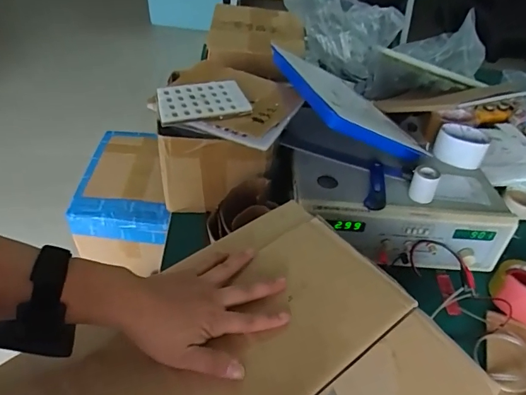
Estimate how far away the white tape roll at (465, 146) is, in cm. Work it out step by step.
Opposite edges: (436, 137), (486, 153)
Actual size ≈ 10.1 cm
Apparent size = √((486 − 436)² + (153 − 137)²) = 52 px
Focal length ≈ 420 px
Depth = focal length × actual size / apparent size = 420 × 10.1 / 52 = 81.6 cm
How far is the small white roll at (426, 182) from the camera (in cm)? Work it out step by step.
Opposite edges: (429, 166), (417, 202)
Actual size ≈ 6.3 cm
Apparent size = √((429 − 417)² + (202 − 166)²) = 38 px
Depth = focal length × actual size / apparent size = 420 × 6.3 / 38 = 69.6 cm
